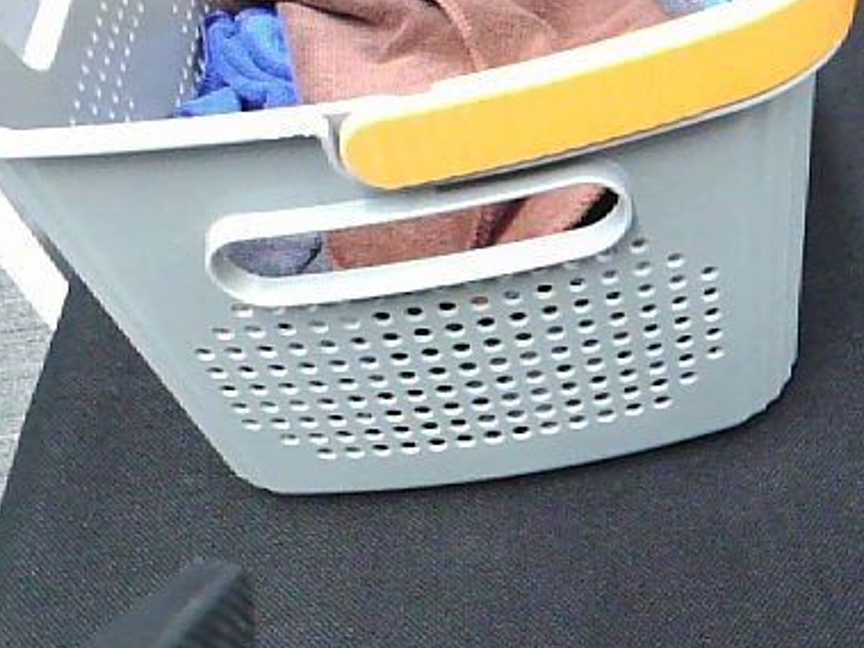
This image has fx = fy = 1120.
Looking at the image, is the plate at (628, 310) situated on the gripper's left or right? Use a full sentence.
I can't answer that: there isn't a plate in the photo.
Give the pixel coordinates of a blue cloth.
(251, 55)
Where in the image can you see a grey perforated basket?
(500, 350)
